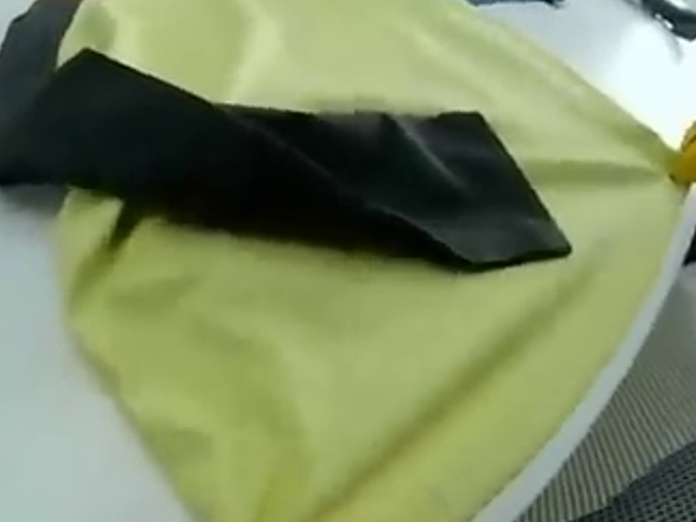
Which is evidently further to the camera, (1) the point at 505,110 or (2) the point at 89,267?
(1) the point at 505,110

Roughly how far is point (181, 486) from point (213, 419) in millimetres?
22

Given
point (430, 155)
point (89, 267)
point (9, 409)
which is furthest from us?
point (430, 155)

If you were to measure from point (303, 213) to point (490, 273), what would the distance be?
74mm

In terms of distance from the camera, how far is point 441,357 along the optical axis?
0.487 ft

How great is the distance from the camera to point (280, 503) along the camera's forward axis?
4.47 inches

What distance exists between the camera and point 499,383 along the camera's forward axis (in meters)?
0.15

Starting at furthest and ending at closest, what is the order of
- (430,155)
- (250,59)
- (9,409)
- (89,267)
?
1. (250,59)
2. (430,155)
3. (89,267)
4. (9,409)

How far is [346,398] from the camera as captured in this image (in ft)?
0.44

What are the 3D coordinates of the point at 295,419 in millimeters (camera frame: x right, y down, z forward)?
(-14, 46, 126)

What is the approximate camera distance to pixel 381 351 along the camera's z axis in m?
0.14

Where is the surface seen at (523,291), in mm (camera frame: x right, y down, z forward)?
(70, 9, 171)

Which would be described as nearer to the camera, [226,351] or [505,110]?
[226,351]

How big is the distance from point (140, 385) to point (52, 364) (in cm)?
3.4

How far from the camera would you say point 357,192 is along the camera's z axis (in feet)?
0.55

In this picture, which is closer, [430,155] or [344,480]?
[344,480]

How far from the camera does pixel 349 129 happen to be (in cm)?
18.1

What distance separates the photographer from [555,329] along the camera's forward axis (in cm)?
16.5

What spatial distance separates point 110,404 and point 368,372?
81mm

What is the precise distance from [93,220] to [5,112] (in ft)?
0.30

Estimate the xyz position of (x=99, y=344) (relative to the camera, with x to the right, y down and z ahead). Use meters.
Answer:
(-0.078, 0.025, 0.128)

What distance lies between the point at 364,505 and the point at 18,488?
10.8cm

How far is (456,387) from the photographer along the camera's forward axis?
14.4cm
